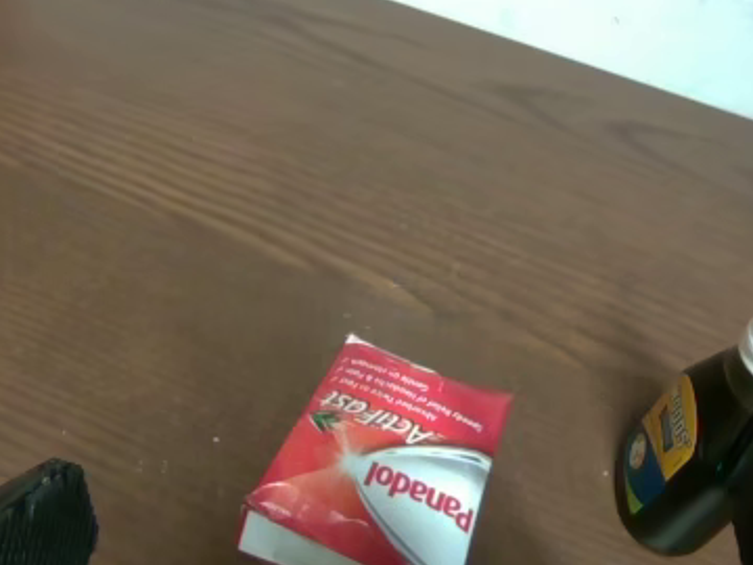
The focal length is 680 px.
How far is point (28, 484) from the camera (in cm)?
8.3
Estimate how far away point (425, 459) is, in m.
0.232
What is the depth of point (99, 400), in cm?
26.0
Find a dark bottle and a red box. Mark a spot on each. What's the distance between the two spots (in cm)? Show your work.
Dark bottle: at (724, 417), depth ≈ 22.3 cm
Red box: at (362, 515), depth ≈ 21.5 cm
Gap across the image ≈ 12.3 cm
Depth gap = 22.3 - 21.5 = 0.8 cm
Straight-line distance = sqrt(gap across the image^2 + depth gap^2) = sqrt(12.3^2 + 0.8^2) = 12.3 cm
